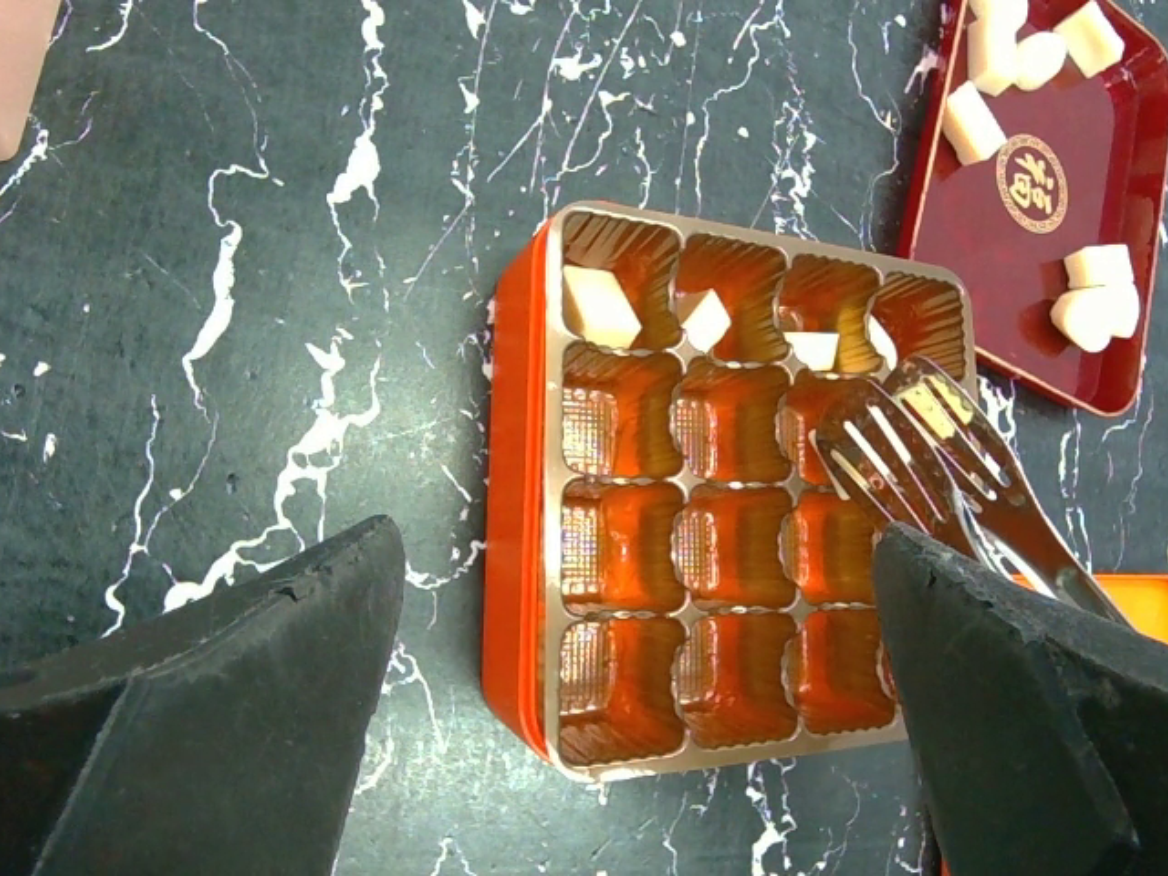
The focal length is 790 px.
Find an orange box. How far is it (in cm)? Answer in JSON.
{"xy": [515, 548], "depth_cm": 25.8}
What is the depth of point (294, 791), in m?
0.103
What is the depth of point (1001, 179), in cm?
41.9
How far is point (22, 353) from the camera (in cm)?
23.7
